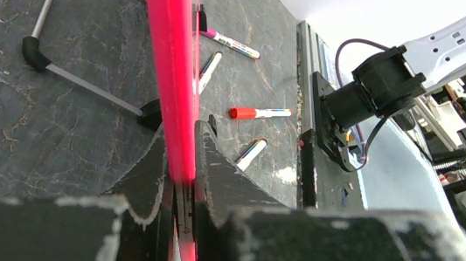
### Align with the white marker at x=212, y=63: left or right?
Right

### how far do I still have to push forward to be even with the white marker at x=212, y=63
20.9 cm

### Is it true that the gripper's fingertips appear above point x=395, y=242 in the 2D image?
Yes

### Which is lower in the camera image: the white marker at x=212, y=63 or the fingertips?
The fingertips

